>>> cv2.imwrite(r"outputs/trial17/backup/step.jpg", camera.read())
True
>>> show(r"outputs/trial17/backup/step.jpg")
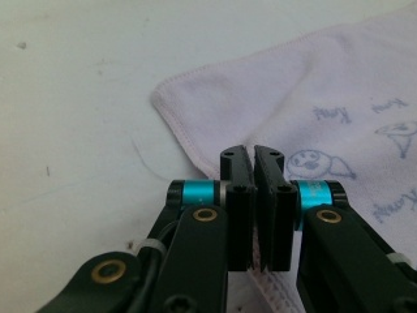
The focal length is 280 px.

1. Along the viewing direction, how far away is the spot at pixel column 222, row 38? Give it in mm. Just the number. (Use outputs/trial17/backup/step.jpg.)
204
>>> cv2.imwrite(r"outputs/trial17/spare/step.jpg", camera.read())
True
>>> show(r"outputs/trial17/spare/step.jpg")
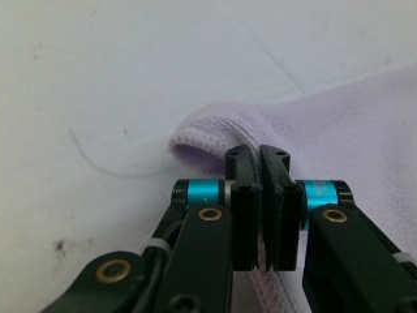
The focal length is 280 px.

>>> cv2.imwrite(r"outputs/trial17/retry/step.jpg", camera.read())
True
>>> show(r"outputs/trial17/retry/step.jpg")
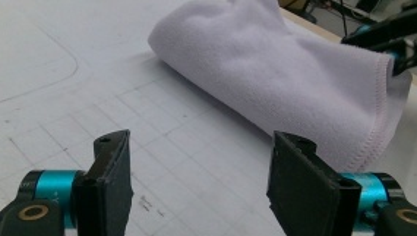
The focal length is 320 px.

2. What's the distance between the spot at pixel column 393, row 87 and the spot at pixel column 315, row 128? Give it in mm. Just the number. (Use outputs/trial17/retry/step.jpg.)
87
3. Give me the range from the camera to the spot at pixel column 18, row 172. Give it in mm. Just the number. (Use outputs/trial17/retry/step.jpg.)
151
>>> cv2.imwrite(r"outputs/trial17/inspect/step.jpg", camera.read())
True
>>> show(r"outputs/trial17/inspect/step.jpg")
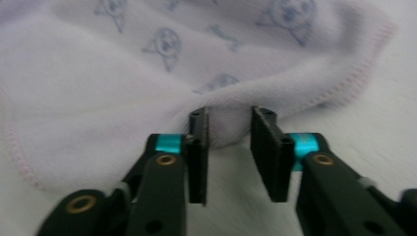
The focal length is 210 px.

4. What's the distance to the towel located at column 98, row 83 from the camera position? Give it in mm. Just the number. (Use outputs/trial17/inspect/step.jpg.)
128
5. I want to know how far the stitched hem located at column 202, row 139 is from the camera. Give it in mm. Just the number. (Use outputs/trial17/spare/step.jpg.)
109
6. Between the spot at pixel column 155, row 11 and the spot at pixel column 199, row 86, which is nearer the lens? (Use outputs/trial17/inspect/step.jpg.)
spot at pixel column 199, row 86
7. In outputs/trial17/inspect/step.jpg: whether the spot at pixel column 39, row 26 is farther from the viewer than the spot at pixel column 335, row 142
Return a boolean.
true
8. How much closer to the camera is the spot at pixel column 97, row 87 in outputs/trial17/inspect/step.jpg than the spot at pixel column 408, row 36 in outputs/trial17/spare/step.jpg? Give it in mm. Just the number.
167
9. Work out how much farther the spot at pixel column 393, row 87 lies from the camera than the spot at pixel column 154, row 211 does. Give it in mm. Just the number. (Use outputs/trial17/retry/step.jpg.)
99
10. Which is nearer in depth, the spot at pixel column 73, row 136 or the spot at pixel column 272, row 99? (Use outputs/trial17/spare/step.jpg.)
spot at pixel column 73, row 136
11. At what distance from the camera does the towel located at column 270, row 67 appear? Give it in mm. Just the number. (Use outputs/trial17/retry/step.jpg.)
243
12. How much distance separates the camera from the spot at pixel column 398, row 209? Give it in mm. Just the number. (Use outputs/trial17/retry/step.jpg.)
72
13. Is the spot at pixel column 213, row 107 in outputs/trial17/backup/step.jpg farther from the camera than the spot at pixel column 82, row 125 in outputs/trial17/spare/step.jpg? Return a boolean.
true
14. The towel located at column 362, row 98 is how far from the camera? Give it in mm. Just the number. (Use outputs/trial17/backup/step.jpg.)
178
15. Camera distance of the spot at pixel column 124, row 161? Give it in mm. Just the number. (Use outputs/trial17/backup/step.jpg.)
146
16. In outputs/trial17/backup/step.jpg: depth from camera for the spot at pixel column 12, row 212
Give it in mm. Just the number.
129
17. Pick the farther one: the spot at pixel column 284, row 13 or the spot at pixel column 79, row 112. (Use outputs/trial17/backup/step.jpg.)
spot at pixel column 284, row 13
